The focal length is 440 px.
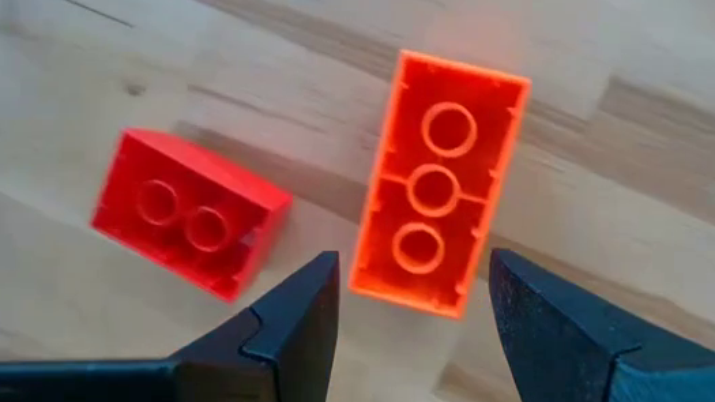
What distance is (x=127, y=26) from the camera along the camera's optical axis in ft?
0.449

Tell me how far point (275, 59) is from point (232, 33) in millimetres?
15

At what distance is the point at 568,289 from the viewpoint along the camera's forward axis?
0.081 metres

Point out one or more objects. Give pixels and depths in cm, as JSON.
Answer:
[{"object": "orange block", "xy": [440, 201], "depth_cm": 11.3}, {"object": "red block", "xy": [189, 213], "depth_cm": 12.6}]

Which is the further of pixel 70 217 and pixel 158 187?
pixel 70 217

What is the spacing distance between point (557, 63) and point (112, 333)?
0.170m

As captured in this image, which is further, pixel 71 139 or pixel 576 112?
pixel 71 139

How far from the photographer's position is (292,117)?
134 millimetres

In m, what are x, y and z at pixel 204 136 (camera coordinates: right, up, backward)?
(-0.048, 0.020, -0.140)

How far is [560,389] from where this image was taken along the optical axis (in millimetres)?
73

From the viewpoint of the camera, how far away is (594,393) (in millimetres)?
63

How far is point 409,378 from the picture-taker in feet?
0.475

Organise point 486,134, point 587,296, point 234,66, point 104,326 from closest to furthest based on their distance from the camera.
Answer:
1. point 587,296
2. point 486,134
3. point 234,66
4. point 104,326

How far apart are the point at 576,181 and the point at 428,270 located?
0.170 ft

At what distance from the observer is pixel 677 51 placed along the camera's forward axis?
114 mm

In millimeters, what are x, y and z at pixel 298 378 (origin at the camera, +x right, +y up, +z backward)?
(-9, -28, -71)

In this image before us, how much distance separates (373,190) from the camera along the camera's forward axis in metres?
0.112

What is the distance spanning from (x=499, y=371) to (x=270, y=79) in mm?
116
